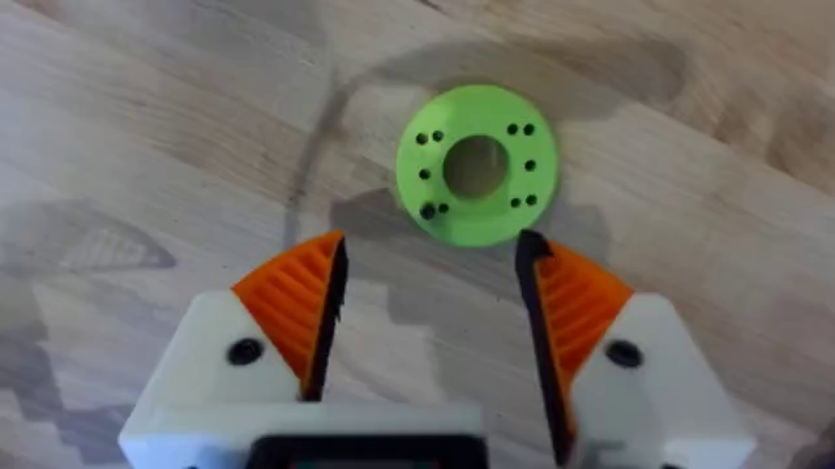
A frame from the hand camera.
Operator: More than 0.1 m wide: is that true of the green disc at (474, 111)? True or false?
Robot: False.
